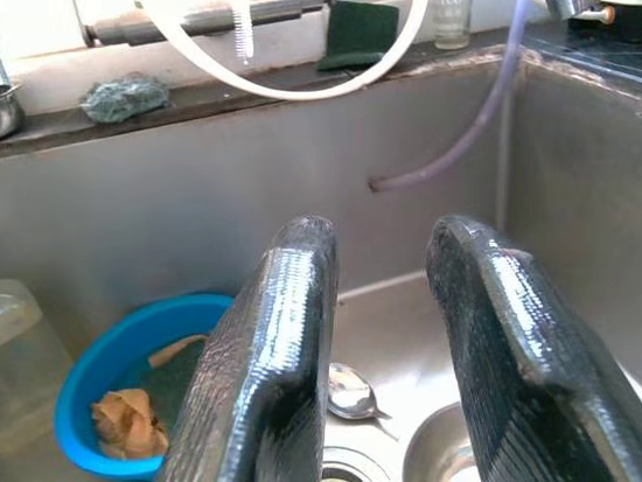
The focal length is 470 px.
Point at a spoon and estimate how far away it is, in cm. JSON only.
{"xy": [350, 392], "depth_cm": 38.0}
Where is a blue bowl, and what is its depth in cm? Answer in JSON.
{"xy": [125, 365], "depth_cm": 40.7}
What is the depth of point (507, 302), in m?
0.065
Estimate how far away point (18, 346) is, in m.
0.350
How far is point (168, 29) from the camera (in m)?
0.331
